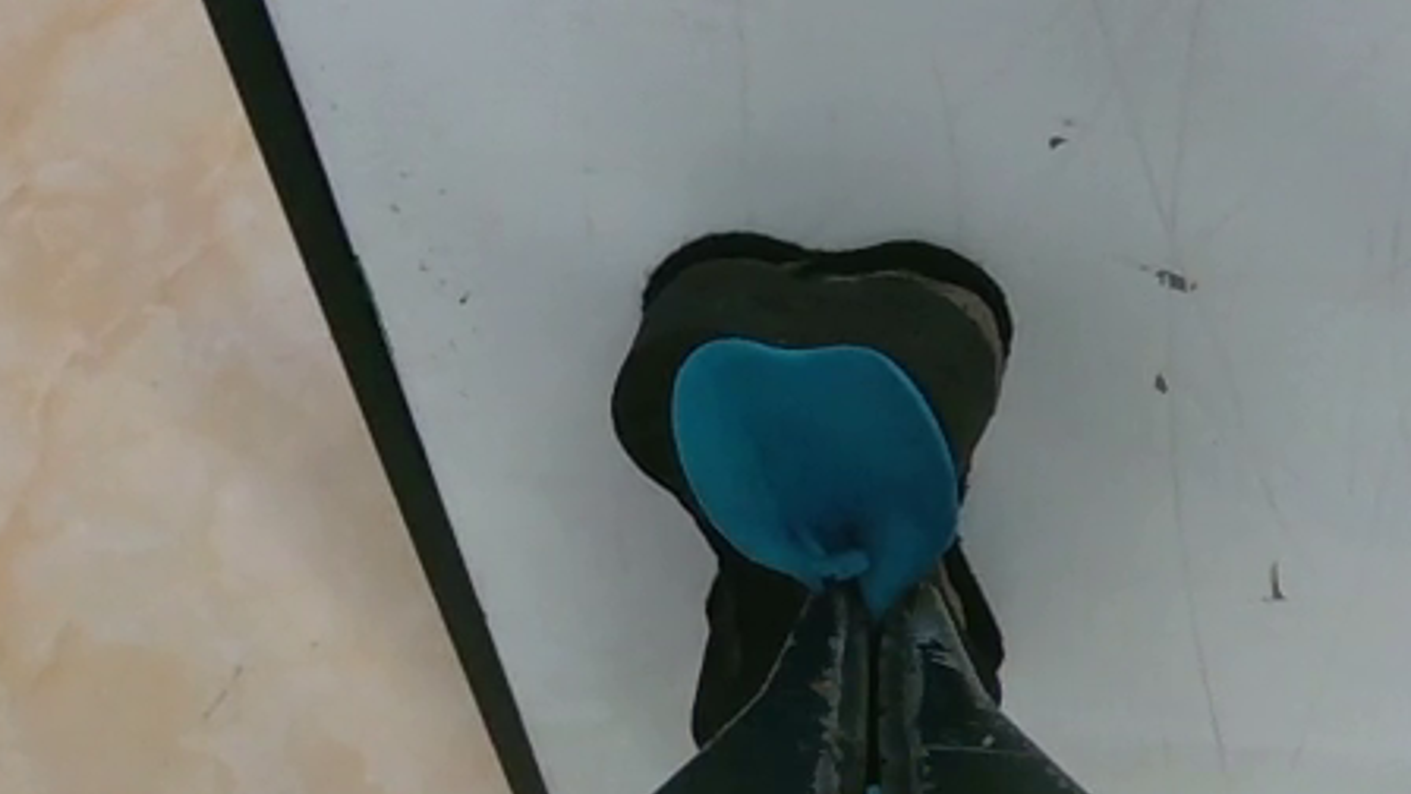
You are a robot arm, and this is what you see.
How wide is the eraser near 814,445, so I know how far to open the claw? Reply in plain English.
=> About 25 mm across.
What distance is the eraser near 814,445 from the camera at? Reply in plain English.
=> Looks like 121 mm.
